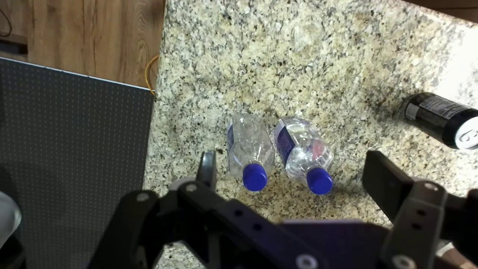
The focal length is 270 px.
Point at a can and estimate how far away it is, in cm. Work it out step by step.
Location: (438, 118)
Edge pixels: (436, 138), (450, 100)
Apparent size = √((450 - 436)² + (138 - 100)²) = 40 px
Actual size ≈ 6.4 cm
Depth = focal length × actual size / apparent size = 270 × 6.4 / 40 = 43.2 cm
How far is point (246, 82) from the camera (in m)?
0.468
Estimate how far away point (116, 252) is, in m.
0.080
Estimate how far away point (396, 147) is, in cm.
53.3
